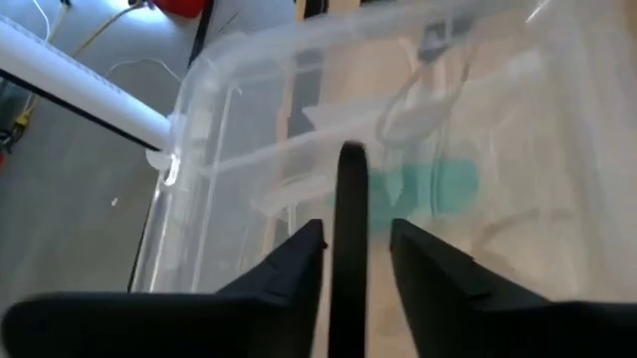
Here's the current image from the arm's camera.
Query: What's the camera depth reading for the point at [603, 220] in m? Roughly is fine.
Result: roughly 0.22 meters
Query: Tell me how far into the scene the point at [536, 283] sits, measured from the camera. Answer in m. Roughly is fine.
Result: roughly 0.22 meters
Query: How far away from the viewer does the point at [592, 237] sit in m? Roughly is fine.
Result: roughly 0.22 meters
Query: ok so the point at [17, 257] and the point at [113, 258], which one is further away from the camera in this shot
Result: the point at [17, 257]
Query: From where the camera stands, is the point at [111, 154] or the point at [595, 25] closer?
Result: the point at [595, 25]
